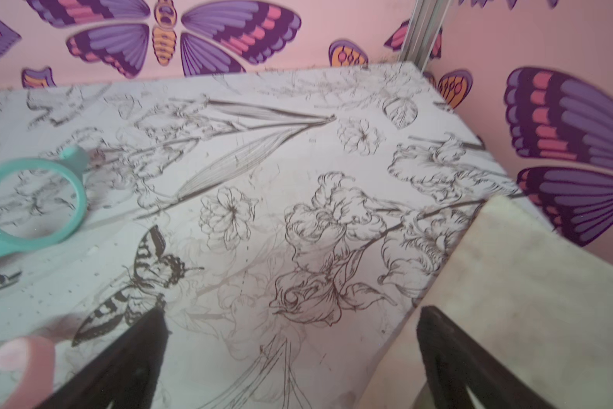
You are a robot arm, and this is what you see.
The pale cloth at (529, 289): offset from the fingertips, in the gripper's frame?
17.7 cm to the right, 7.1 cm down, 7.7 cm forward.

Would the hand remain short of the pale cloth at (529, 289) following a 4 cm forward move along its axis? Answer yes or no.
Yes.

